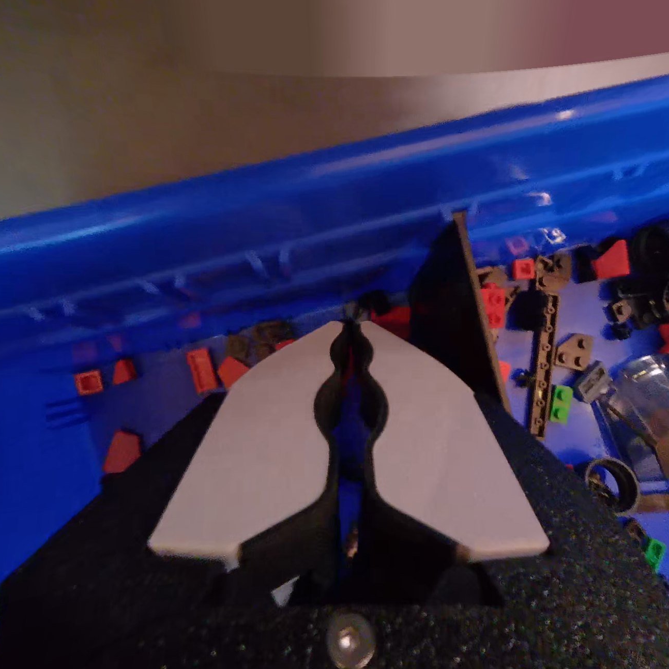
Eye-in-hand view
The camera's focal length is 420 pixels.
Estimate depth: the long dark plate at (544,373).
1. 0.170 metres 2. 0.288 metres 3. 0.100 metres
1
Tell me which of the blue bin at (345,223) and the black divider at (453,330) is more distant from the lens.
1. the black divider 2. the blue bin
1
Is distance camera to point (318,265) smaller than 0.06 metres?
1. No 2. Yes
1
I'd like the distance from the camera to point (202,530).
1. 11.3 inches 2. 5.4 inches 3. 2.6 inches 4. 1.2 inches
3
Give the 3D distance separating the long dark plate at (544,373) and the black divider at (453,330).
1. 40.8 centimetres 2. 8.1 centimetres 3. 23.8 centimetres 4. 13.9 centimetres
2
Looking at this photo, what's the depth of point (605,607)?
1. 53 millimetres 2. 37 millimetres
1
